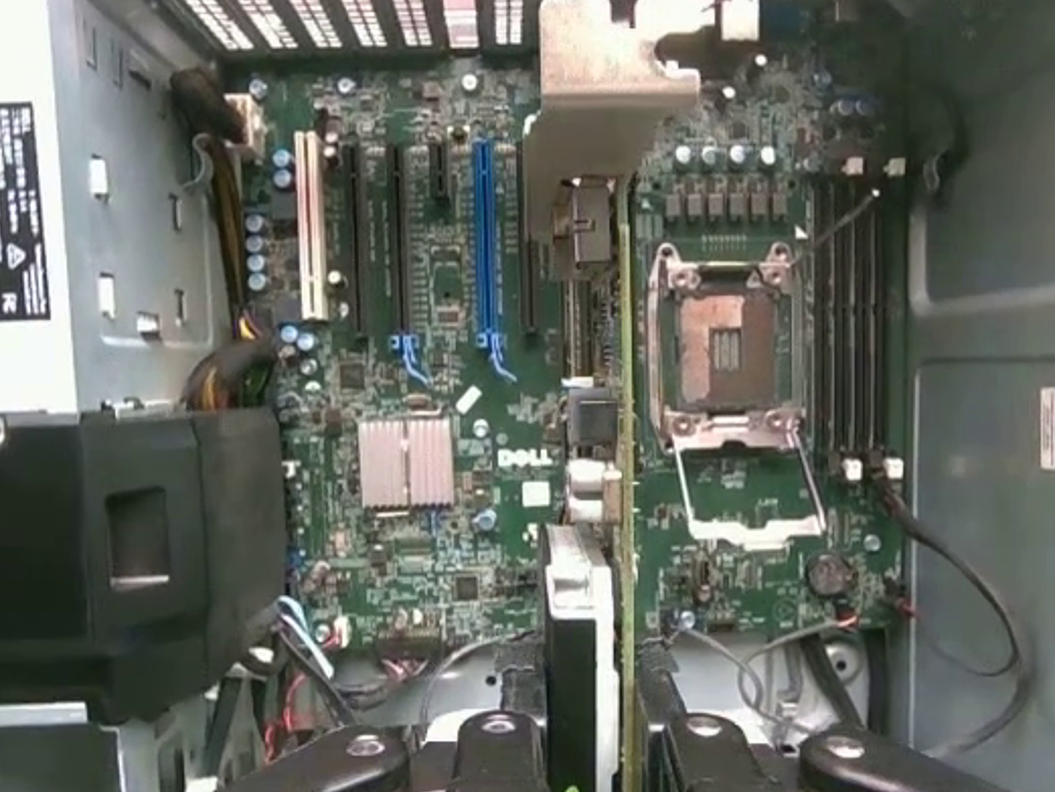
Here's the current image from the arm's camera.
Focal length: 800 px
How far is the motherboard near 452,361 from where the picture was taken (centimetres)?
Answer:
Estimated at 38.8cm.
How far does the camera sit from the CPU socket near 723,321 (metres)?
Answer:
It's about 0.389m away.
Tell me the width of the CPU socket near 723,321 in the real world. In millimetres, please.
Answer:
I'd say 76mm.
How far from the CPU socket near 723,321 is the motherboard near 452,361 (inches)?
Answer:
It comes to 5.3in.
